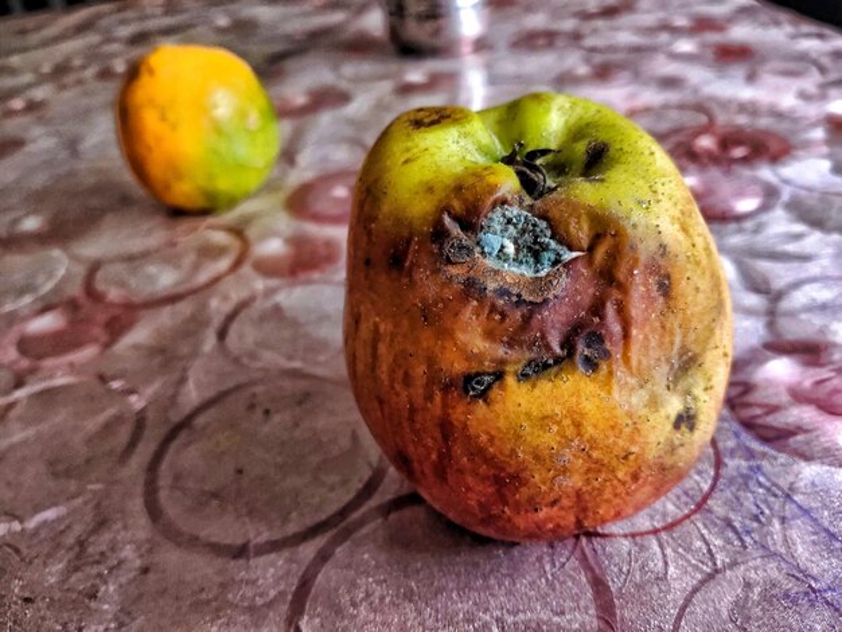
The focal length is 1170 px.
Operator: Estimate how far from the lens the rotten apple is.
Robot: 0.227 metres
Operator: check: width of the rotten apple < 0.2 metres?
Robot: yep
